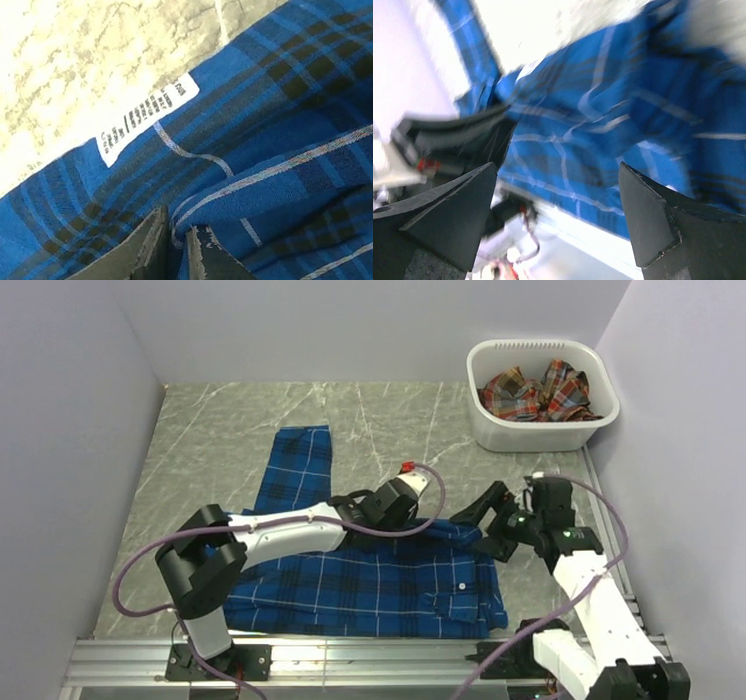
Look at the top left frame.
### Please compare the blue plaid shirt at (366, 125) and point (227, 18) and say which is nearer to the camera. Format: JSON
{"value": "blue plaid shirt at (366, 125)"}

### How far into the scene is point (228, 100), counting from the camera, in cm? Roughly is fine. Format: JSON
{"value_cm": 16}

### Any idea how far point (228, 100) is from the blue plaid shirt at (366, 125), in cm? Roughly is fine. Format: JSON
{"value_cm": 5}

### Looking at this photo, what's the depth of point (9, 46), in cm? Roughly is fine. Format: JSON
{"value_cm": 21}

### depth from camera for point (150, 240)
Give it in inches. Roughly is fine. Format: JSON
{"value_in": 4}

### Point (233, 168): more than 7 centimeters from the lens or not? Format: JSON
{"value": true}

